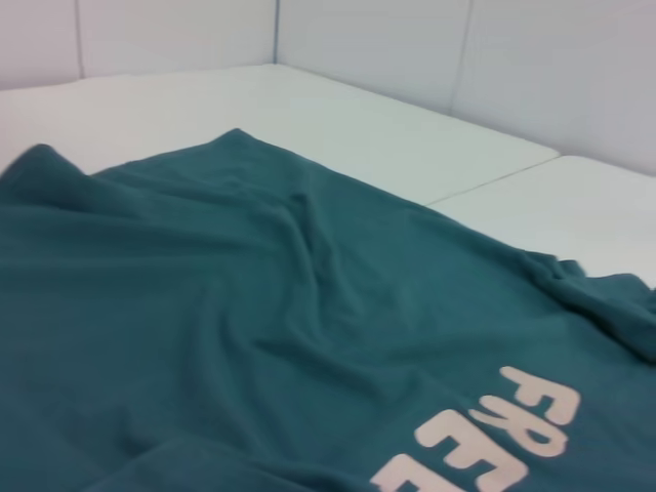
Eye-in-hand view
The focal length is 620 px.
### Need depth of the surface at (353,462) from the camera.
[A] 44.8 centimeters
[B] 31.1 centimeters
[B]

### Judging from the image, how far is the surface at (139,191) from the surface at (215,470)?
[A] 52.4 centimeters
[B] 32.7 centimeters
[B]

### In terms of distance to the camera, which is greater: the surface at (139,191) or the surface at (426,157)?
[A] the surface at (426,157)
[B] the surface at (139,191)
[A]

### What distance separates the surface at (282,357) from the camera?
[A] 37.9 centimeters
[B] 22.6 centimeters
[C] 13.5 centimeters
[A]

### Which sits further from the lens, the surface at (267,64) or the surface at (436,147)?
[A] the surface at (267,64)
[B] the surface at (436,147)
[A]

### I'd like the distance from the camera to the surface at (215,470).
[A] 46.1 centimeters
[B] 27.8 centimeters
[B]

